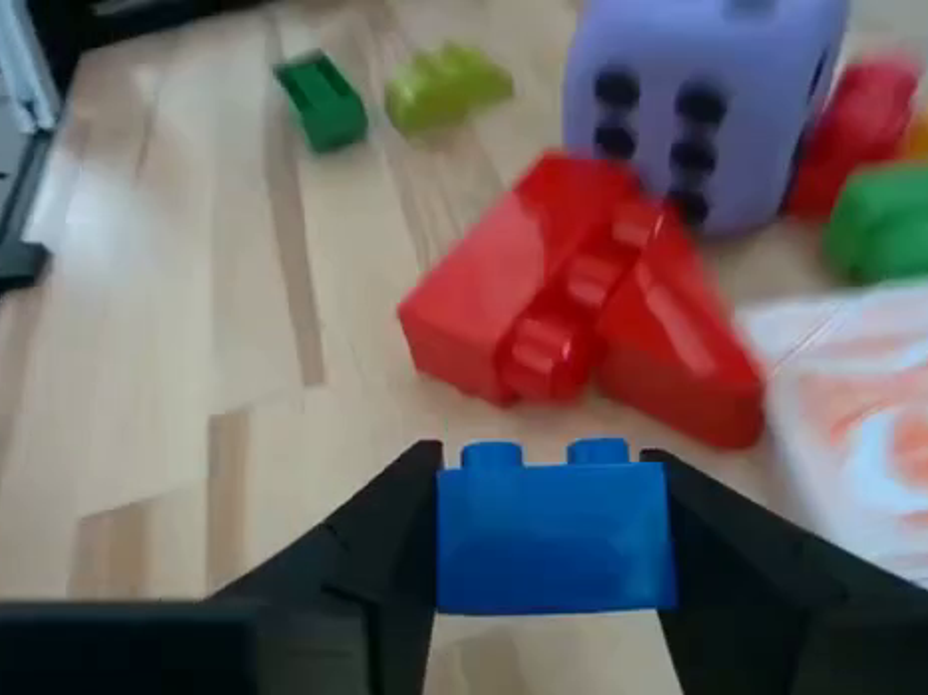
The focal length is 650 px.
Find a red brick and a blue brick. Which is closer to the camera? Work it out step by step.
Red brick: pixel (570, 309), depth ≈ 20.9 cm
Blue brick: pixel (554, 524), depth ≈ 8.6 cm
Depths: 8.6 < 20.9
Closer: blue brick
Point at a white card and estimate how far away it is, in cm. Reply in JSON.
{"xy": [909, 441], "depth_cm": 17.0}
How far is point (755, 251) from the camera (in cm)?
24.7
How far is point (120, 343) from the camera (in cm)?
26.4
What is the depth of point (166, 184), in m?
0.337
